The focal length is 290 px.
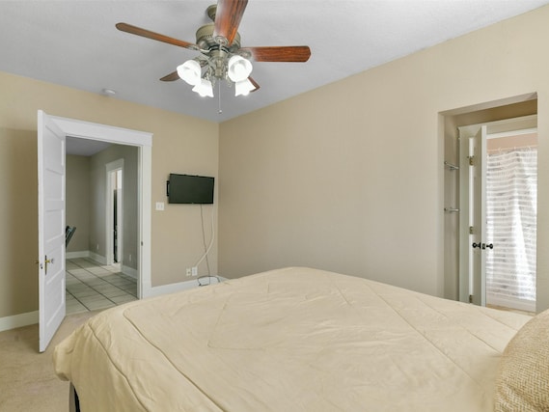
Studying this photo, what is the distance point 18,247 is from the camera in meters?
2.89

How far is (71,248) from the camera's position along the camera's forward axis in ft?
22.3

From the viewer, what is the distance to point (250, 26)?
2.03 m

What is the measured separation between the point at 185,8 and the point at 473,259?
325 cm

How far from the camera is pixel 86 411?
3.72 feet

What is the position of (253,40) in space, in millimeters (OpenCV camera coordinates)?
(-163, -1255, 2197)

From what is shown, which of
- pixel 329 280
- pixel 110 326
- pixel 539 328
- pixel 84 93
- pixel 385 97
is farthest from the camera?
pixel 84 93

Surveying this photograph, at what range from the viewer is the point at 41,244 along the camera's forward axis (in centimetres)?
238

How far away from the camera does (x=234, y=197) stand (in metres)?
4.18

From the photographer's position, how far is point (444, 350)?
1.06 metres

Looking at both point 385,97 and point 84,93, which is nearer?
point 385,97

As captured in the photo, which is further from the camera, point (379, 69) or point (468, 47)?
point (379, 69)

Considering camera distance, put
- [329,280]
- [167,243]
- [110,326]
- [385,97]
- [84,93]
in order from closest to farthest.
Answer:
1. [110,326]
2. [329,280]
3. [385,97]
4. [84,93]
5. [167,243]

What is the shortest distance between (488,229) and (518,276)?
611 mm

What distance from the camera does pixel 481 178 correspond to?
279cm

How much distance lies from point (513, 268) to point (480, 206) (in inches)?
52.4

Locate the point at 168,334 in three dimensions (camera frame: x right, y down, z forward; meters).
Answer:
(-0.43, 0.52, 1.18)

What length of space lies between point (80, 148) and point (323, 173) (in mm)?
5443

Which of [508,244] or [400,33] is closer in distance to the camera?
[400,33]

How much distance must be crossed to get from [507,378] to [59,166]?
145 inches

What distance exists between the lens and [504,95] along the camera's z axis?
2.01m

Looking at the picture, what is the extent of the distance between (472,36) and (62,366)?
3248mm

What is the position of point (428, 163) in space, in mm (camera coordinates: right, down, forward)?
(1231, -339, 2346)
